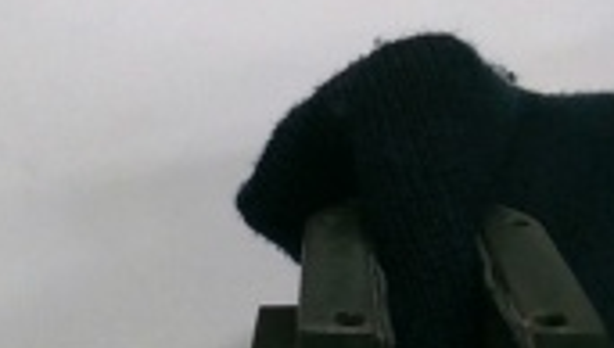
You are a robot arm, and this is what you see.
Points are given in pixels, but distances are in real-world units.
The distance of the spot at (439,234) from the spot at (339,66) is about 12.5 centimeters.
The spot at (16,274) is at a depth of 15.6 centimeters.
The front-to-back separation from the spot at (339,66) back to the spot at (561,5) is 3.6 centimeters.
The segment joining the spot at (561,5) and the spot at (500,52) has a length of 3.7 centimeters.
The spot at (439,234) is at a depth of 9.4 centimeters.
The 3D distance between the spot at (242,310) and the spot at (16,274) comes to 4.5 centimeters.
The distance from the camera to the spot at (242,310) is 15.9 centimeters.
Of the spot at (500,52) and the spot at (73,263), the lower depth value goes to the spot at (73,263).
